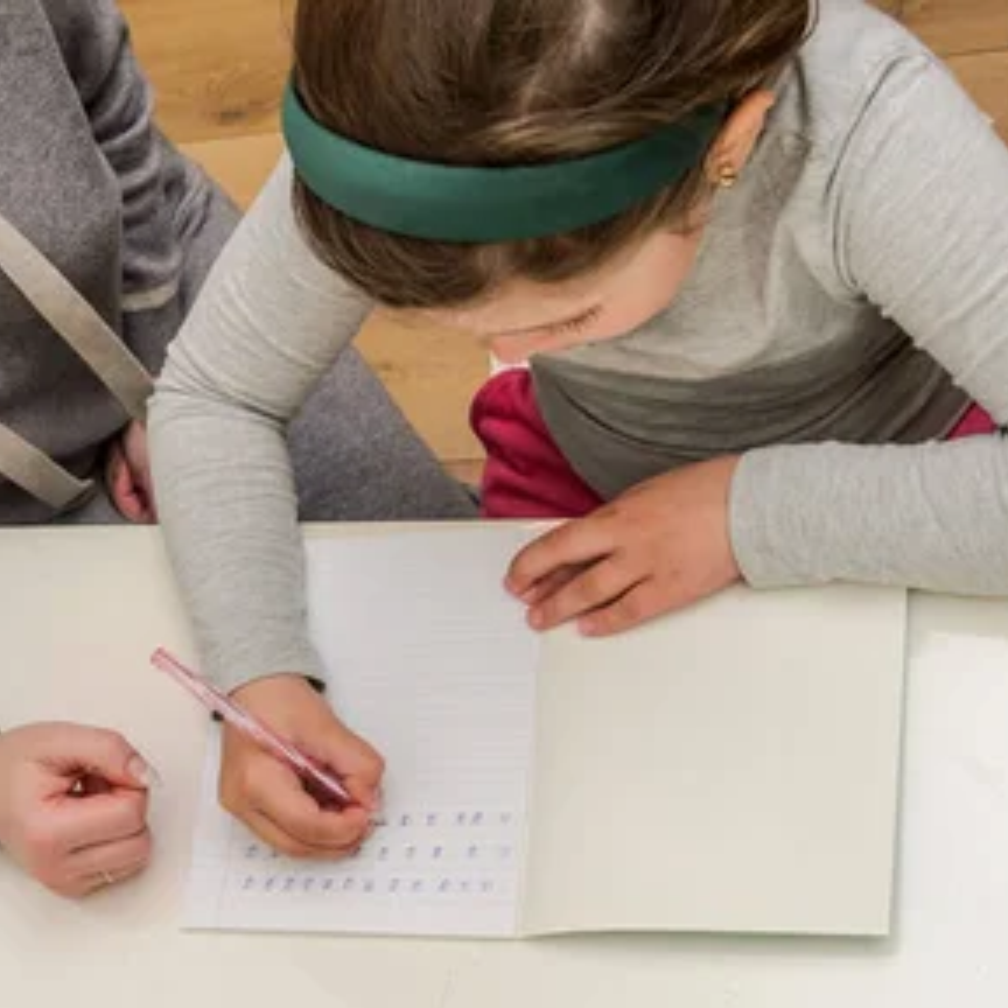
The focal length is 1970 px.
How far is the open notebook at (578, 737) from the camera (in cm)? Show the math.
Endpoints: (211, 741), (905, 737)
True size: about 29.3 cm
Size in the image = sqrt((905 - 211)^2 + (741 - 737)^2) = 694 px
Depth = focal length * true size / size in the image = 1970 * 29.3 / 694 = 83.2 cm
